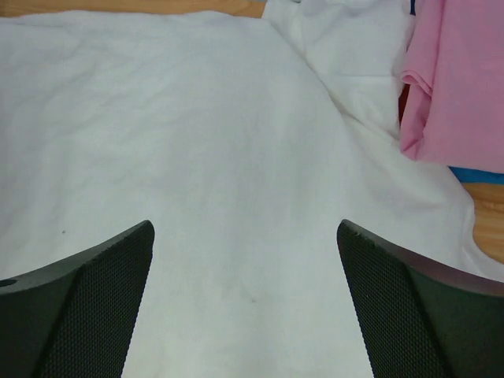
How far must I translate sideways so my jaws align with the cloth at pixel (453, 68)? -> right: 16.9 centimeters
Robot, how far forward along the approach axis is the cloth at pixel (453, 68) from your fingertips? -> around 15.3 centimeters
